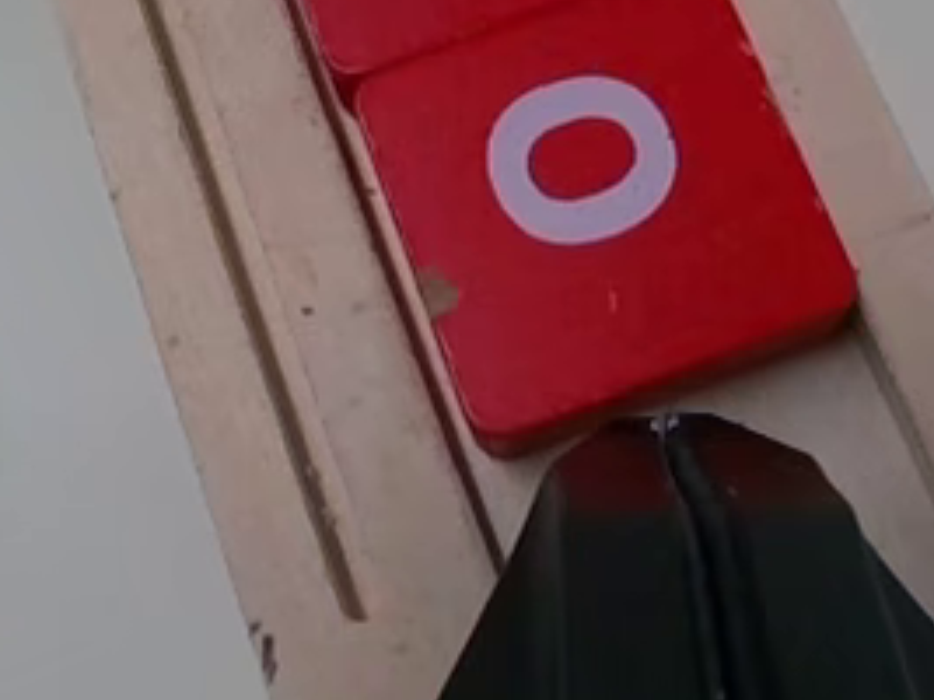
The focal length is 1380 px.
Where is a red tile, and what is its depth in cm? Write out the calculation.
Position in the image: (599, 264)
Edges: (419, 272), (788, 132)
Span in pixels = sqrt((788 - 419)^2 + (272 - 132)^2) = 395 px
Real span ≈ 3.0 cm
Distance from the camera = focal length * real span / span in pixels = 1380 * 3.0 / 395 = 10.5 cm
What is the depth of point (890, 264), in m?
0.106
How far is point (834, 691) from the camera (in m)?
0.067
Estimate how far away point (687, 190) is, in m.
0.104
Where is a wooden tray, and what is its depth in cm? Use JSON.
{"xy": [369, 526], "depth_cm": 10.1}
